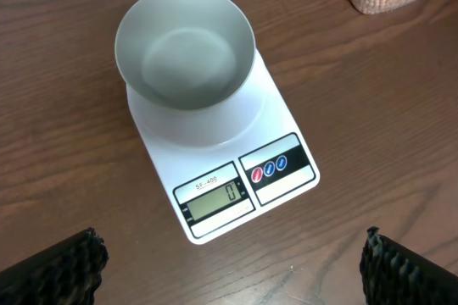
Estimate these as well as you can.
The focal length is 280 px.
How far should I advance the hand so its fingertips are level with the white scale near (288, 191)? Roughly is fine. 17 cm
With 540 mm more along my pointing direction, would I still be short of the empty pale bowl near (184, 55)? no
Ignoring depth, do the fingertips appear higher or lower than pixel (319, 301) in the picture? higher
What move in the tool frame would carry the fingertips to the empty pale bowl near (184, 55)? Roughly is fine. 5 cm to the left, 4 cm up, 22 cm forward
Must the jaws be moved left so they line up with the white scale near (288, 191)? no
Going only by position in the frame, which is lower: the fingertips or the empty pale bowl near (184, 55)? the fingertips
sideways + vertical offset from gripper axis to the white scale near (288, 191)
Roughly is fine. 6 cm to the right, 9 cm down
